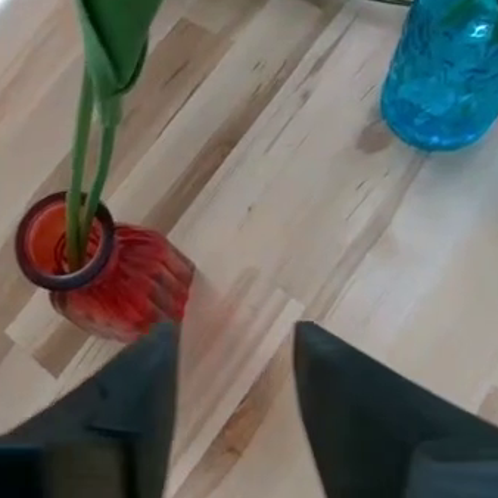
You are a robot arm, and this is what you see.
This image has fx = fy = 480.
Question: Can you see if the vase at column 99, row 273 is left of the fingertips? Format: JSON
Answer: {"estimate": true}

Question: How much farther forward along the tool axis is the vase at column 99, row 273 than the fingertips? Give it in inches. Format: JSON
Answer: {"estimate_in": 2.4}

